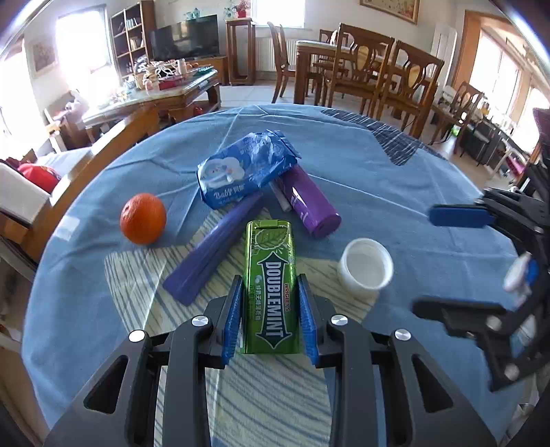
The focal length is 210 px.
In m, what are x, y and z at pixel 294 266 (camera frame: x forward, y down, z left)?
(0.115, 0.020, -0.013)

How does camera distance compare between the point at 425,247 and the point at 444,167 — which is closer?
the point at 425,247

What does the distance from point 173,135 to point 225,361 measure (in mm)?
261

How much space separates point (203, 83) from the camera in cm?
149.2

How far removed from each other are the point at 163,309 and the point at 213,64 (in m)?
3.407

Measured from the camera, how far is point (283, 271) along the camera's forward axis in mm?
111

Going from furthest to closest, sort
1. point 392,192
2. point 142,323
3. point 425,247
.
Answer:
point 392,192 > point 425,247 > point 142,323

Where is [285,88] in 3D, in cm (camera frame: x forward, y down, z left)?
(229.4, -183.2, -19.2)

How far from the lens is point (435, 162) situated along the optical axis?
221mm

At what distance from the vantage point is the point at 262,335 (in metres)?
0.096

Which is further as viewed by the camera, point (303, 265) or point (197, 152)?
point (197, 152)

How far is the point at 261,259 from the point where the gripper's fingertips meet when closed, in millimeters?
24

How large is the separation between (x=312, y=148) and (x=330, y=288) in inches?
6.21

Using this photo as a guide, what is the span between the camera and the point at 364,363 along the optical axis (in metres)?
0.052

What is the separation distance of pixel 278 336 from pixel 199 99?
8.011ft

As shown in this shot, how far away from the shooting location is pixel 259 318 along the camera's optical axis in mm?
99

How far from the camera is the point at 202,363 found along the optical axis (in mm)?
61

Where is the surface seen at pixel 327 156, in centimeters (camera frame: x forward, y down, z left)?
(21.1, -7.8, -6.0)

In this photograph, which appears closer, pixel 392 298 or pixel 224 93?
pixel 392 298

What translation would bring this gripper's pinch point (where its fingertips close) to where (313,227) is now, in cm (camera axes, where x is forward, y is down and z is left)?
(0.8, -3.7, -2.9)

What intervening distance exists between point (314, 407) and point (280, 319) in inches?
2.31

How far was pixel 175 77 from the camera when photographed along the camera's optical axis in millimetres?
1356

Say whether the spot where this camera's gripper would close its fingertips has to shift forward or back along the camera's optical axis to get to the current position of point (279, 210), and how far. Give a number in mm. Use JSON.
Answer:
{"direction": "forward", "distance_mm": 36}

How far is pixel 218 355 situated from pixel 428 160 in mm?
315

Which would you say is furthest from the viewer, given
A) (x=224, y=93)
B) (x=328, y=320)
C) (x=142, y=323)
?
(x=224, y=93)

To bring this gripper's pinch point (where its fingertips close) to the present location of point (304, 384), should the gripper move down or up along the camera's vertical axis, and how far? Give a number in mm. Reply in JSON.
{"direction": "down", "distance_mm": 50}

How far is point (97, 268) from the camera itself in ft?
0.421
